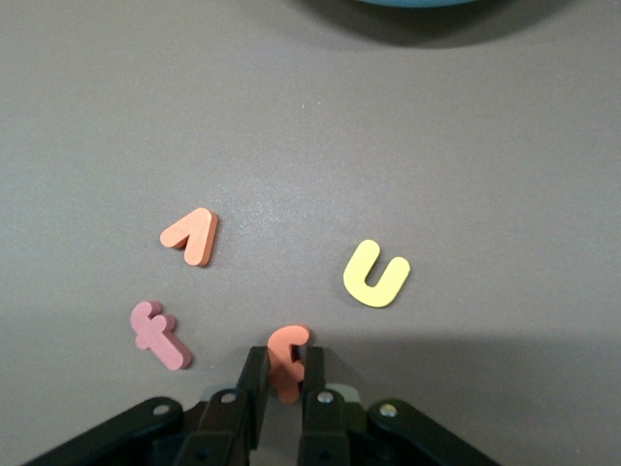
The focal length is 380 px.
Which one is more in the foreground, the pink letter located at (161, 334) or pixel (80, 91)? the pink letter located at (161, 334)
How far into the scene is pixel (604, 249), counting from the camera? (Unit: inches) about 6.1 in
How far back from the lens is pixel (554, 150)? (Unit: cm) about 16.2 cm
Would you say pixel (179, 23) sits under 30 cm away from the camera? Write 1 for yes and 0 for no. 1
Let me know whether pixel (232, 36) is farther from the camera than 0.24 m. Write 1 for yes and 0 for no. 0
